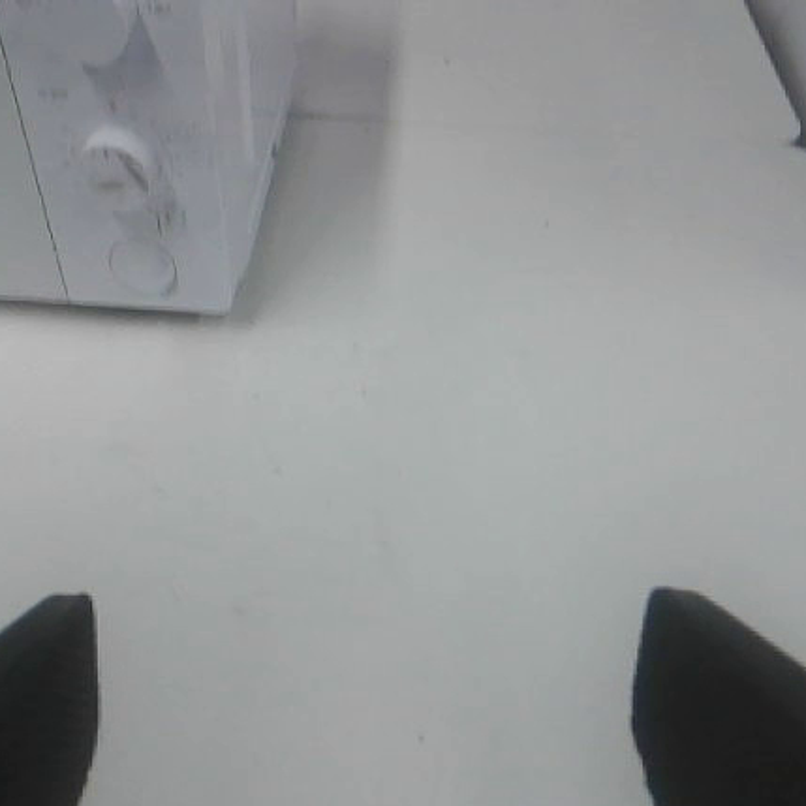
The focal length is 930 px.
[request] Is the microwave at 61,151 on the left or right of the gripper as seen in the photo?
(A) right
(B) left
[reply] (B)
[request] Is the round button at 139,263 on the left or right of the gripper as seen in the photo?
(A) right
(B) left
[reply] (B)
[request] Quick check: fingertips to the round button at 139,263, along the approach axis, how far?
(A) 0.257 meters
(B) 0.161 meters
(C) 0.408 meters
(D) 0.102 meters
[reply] (C)
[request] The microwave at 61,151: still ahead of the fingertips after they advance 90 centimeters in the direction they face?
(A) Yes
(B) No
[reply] (B)
